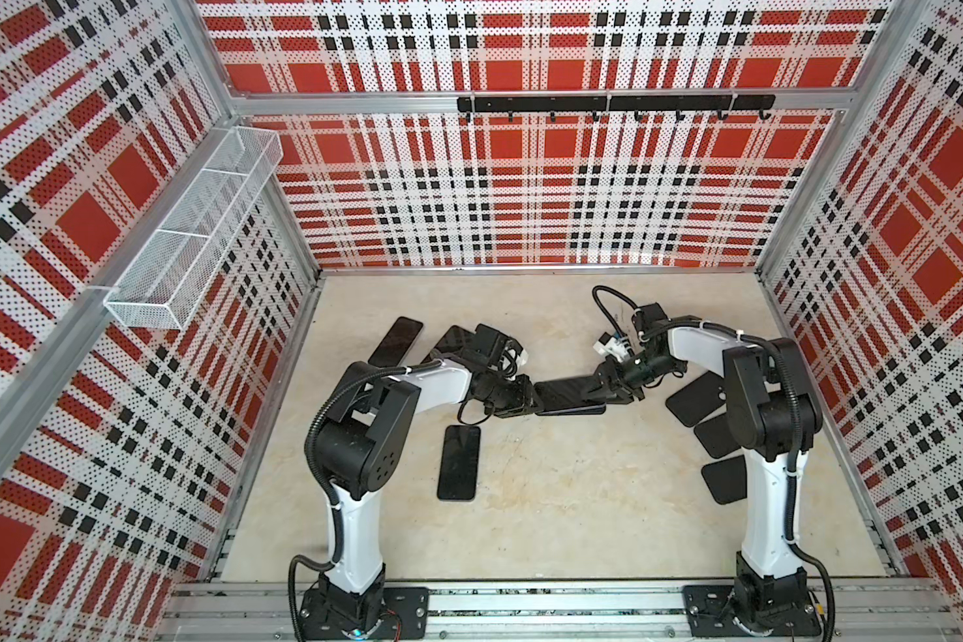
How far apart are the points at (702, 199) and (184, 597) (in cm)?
127.4
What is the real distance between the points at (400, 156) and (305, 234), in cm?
33.9
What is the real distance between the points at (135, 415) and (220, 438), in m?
0.215
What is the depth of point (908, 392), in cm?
82.1
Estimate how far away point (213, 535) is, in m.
0.871
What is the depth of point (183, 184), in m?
0.773
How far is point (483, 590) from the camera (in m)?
0.780
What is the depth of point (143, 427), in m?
0.723
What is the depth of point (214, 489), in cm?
88.2
